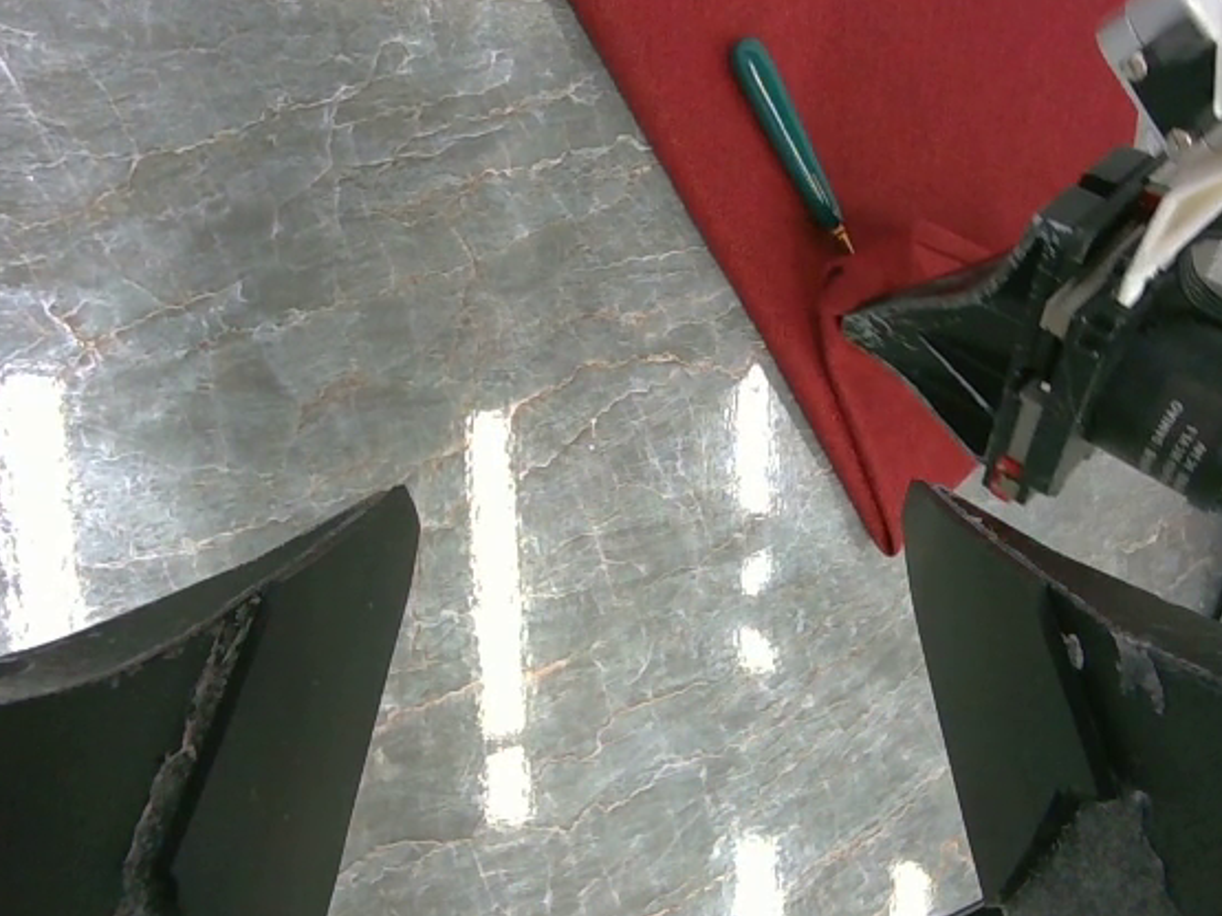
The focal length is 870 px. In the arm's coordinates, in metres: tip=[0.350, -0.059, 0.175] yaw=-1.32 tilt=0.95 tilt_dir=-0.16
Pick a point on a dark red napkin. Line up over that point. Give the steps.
Dark red napkin: at (930, 3)
Where the gripper would land: (425, 437)
Error right in the image ≈ 0.230 m
Error up in the image ≈ 0.190 m
Image right, in the arm's axes = (cos(yaw), sin(yaw)) = (cos(-1.32), sin(-1.32)) = (0.248, -0.969)
Image up, in the arm's axes = (-sin(yaw), cos(yaw)) = (0.969, 0.248)
Move = error right * image right + error up * image up = 0.230 * (0.248, -0.969) + 0.190 * (0.969, 0.248) = (0.241, -0.176) m
Goal = tip + move = (0.350, -0.059) + (0.241, -0.176) = (0.591, -0.235) m
Distance to move = sqrt(0.241^2 + (-0.176)^2) = 0.298 m
Lined up already (within 0.02 m)? 0.298 >= 0.02, so no
